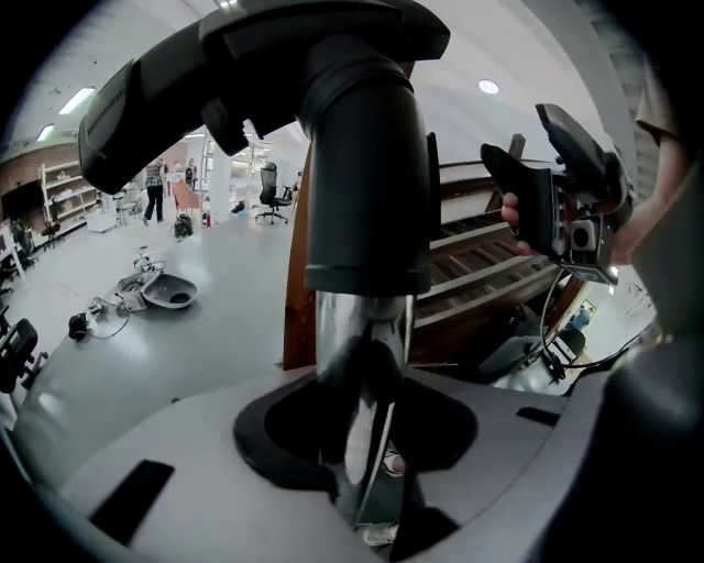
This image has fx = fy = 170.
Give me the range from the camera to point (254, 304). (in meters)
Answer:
about 1.248 meters
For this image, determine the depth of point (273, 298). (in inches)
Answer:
about 53.6 inches
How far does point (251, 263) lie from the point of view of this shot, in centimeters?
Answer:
about 173.7 centimeters
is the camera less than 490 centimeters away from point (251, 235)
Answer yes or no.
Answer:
yes
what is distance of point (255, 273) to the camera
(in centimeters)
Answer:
about 160.9 centimeters
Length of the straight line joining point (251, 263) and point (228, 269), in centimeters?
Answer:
about 27.5 centimeters
